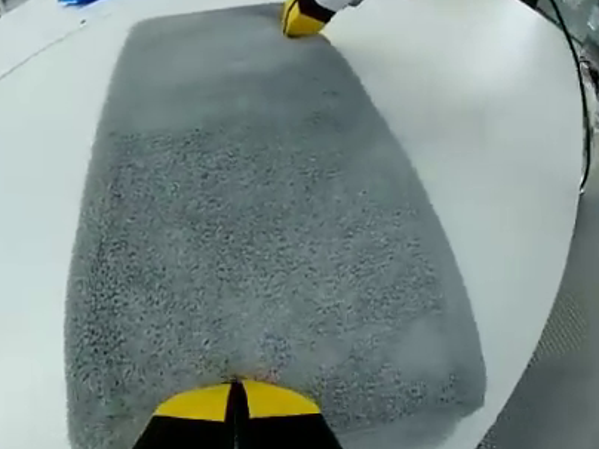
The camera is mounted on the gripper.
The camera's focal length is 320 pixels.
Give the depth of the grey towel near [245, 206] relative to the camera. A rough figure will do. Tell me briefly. I'd estimate 15 cm.
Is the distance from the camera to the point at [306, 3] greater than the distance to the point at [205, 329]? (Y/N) Y
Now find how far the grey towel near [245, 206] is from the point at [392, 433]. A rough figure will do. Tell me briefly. About 12 cm, straight-line.
